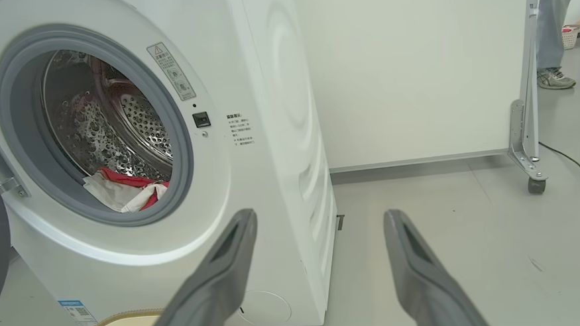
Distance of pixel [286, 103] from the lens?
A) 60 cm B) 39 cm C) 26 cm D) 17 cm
A)
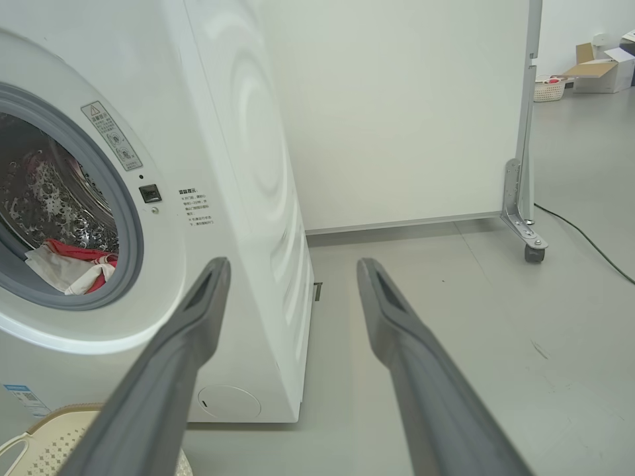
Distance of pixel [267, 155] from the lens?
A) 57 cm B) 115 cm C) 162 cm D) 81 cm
A)
